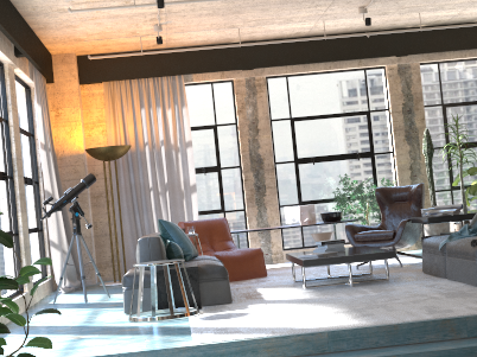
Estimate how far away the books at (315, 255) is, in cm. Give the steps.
Opposite edges: (299, 256), (338, 254)
True span ~ 39.2 cm
Span in pixels = sqrt((338 - 299)**2 + (256 - 254)**2) = 39 px
Focal length ~ 1050 px
Depth = focal length * true span / span in pixels = 1050 * 39.2 / 39 = 1055.4 cm
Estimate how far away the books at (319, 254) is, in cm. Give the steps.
Opposite edges: (299, 253), (339, 254)
True span ~ 39.1 cm
Span in pixels = sqrt((339 - 299)**2 + (254 - 253)**2) = 40 px
Depth = focal length * true span / span in pixels = 1050 * 39.1 / 40 = 1026.4 cm
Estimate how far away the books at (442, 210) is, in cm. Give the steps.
Opposite edges: (423, 211), (462, 209)
True span ~ 41.3 cm
Span in pixels = sqrt((462 - 423)**2 + (211 - 209)**2) = 39 px
Depth = focal length * true span / span in pixels = 1050 * 41.3 / 39 = 1111.9 cm
